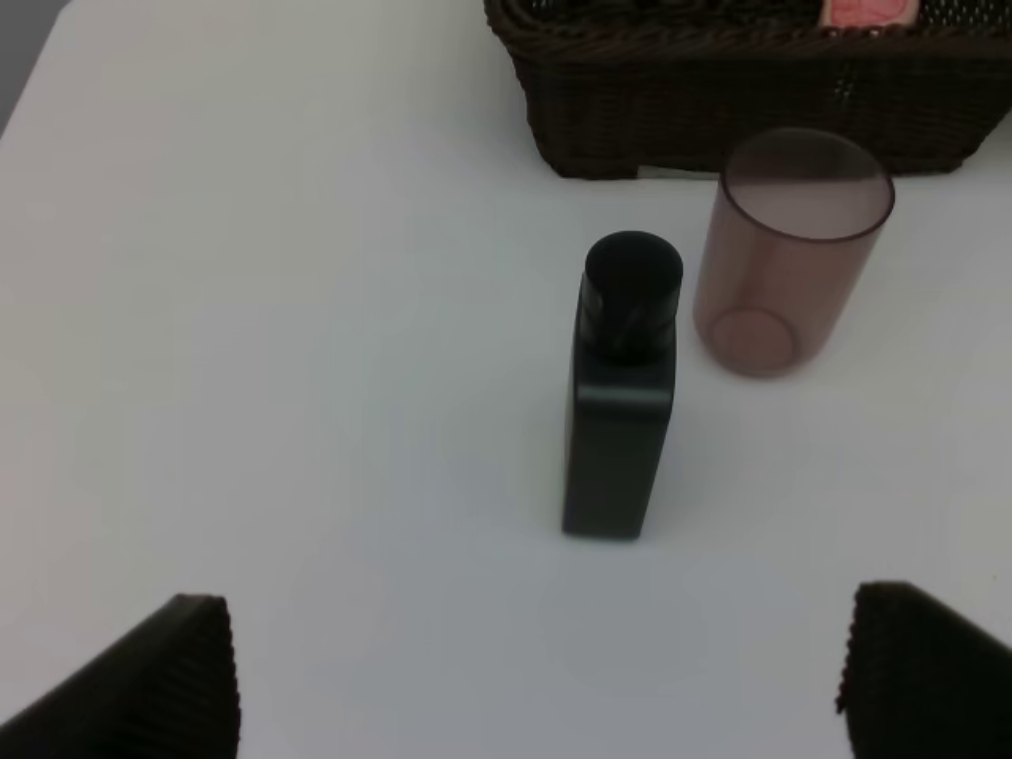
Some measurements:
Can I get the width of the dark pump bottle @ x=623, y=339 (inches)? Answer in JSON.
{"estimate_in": 1.3}
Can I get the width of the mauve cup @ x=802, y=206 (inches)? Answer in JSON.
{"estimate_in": 2.4}
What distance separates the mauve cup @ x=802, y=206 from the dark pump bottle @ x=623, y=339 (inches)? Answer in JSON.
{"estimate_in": 5.5}
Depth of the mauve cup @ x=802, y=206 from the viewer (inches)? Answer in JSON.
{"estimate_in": 15.8}
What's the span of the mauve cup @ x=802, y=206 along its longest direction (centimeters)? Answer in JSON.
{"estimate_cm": 10.7}
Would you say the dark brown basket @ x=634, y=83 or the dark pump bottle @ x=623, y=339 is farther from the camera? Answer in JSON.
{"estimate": "dark brown basket"}
